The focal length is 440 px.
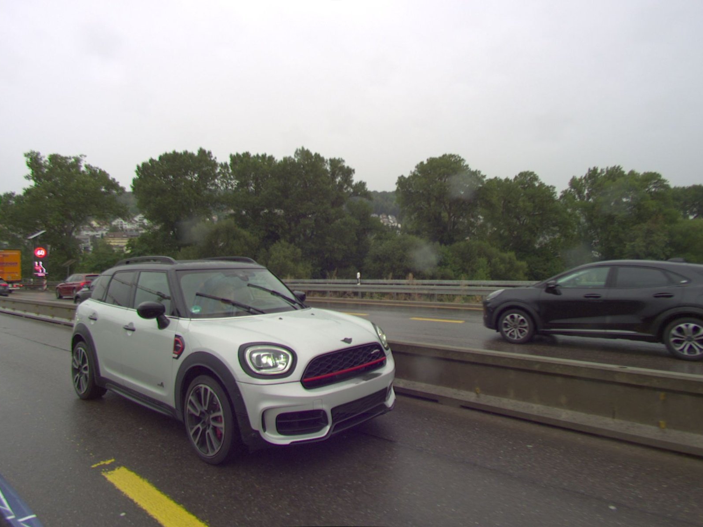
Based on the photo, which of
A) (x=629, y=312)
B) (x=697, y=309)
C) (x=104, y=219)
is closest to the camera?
(x=697, y=309)

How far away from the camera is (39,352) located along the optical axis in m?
8.14

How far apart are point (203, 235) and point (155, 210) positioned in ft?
36.5

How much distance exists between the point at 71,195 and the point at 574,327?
83778 mm

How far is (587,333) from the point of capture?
7595 millimetres

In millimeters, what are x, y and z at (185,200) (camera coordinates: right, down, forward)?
(-30018, -11084, 78290)

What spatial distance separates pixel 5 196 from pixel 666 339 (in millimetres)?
95828

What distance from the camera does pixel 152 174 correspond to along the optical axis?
77919mm

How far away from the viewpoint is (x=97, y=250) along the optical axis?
78.4 m

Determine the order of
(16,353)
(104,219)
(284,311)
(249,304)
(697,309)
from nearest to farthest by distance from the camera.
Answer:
1. (284,311)
2. (249,304)
3. (697,309)
4. (16,353)
5. (104,219)

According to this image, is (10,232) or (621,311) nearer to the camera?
(621,311)

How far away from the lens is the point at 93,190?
74879 mm

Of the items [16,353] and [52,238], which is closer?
[16,353]

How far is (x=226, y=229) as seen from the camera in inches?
2959

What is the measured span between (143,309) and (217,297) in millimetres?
1321

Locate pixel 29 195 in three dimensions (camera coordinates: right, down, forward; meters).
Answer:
(-53.99, -11.13, 71.76)

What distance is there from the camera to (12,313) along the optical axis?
51.1ft

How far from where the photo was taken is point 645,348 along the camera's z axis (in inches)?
291

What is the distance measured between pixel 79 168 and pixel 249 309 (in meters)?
88.8

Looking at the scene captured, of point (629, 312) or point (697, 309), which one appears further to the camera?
point (629, 312)

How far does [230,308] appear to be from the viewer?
4463 mm

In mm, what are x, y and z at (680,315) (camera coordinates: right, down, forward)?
(4995, 774, 6826)

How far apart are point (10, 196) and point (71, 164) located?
11444mm
